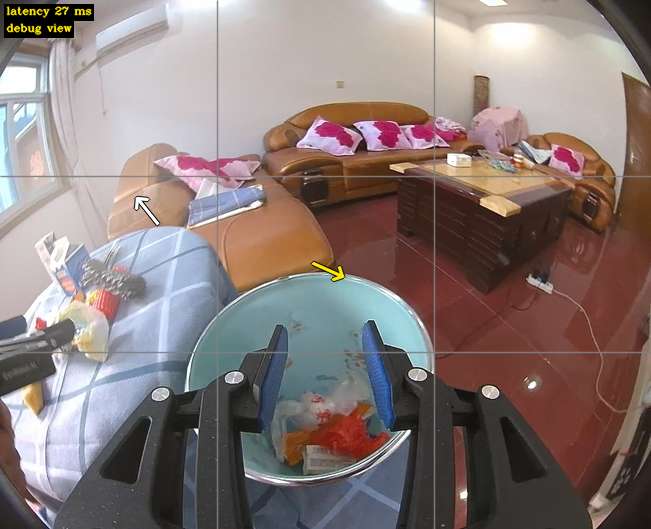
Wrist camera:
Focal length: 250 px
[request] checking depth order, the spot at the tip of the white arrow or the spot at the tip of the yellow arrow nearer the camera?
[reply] the spot at the tip of the yellow arrow
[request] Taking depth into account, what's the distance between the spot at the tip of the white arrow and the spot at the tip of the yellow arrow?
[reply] about 1250 millimeters
